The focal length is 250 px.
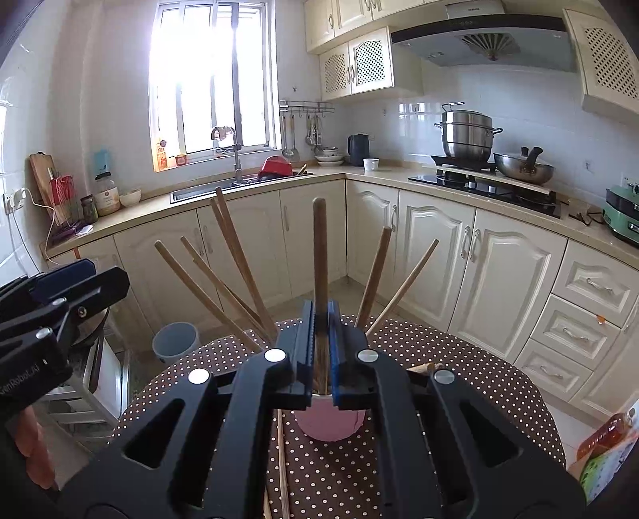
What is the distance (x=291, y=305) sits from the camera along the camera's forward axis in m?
1.499

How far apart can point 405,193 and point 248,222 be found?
2.554 ft

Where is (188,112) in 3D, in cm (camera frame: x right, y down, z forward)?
(-91.3, -92.8, 133.7)

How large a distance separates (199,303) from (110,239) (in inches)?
22.37

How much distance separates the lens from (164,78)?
112.7 centimetres

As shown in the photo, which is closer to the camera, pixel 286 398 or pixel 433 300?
pixel 286 398

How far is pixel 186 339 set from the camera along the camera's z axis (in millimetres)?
1002

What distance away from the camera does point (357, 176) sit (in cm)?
135.3

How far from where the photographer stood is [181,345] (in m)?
0.991

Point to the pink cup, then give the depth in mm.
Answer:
(330, 423), 185 mm

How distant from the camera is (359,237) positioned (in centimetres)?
149.7

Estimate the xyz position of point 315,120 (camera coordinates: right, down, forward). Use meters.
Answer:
(-0.042, -1.017, 1.803)

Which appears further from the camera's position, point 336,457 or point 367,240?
point 367,240

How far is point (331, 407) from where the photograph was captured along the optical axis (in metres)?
0.168

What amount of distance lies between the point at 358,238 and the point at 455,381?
57.59 inches

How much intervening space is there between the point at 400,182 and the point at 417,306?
2.175 ft

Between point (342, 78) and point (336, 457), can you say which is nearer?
point (336, 457)

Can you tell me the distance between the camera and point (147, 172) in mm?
1225
